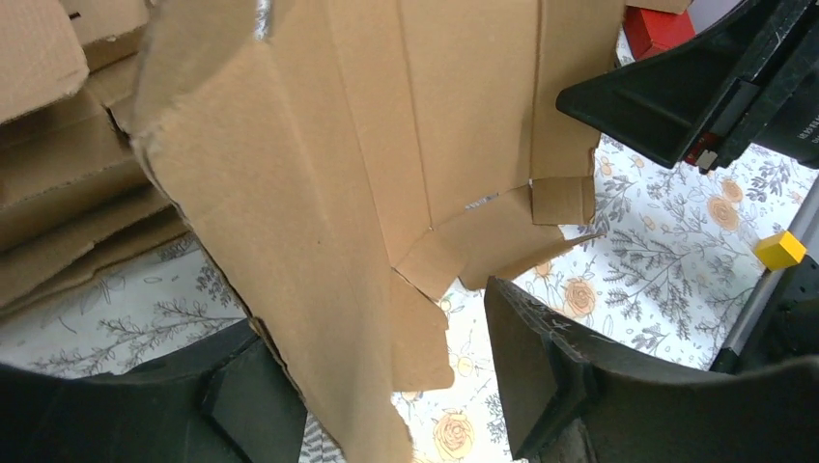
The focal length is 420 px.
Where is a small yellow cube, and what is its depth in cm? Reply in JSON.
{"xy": [780, 251], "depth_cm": 39.2}
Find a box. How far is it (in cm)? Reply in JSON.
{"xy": [658, 31], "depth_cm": 47.7}
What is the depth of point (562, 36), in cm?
22.8
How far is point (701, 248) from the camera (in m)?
0.39
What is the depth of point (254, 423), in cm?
8.2
